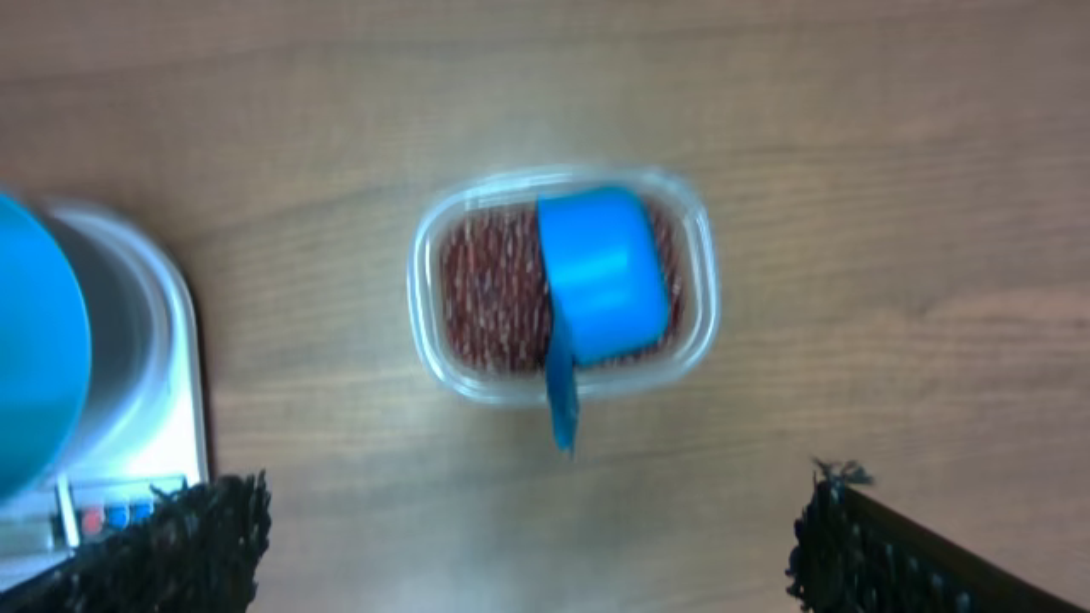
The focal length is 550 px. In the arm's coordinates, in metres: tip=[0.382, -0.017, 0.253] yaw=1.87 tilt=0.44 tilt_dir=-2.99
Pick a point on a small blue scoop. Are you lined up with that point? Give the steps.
Small blue scoop: at (603, 271)
Where the gripper would land: (516, 367)
Error right in the image ≈ 0.037 m
Error up in the image ≈ 0.050 m
Image right, in the arm's axes = (cos(yaw), sin(yaw)) = (cos(1.87), sin(1.87)) = (-0.295, 0.956)
Image up, in the arm's axes = (-sin(yaw), cos(yaw)) = (-0.956, -0.295)
Move = error right · image right + error up · image up = 0.037 · (-0.295, 0.956) + 0.050 · (-0.956, -0.295) = (-0.059, 0.021) m
New position = tip + move = (0.382, -0.017) + (-0.059, 0.021) = (0.323, 0.004) m
Distance to move = √((-0.059)² + 0.021²) = 0.063 m
Lined up (within 0.02 m)? 0.063 ≥ 0.02, so no
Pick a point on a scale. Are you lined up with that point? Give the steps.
Scale: at (92, 499)
Where the gripper would land: (516, 367)
Error right in the image ≈ -0.250 m
Error up in the image ≈ -0.082 m
Image right, in the arm's axes = (cos(yaw), sin(yaw)) = (cos(1.87), sin(1.87)) = (-0.295, 0.956)
Image up, in the arm's axes = (-sin(yaw), cos(yaw)) = (-0.956, -0.295)
Move = error right · image right + error up · image up = -0.250 · (-0.295, 0.956) + (-0.082) · (-0.956, -0.295) = (0.152, -0.215) m
New position = tip + move = (0.382, -0.017) + (0.152, -0.215) = (0.534, -0.232) m
Distance to move = √(0.152² + (-0.215)²) = 0.263 m
Lined up (within 0.02 m)? 0.263 ≥ 0.02, so no
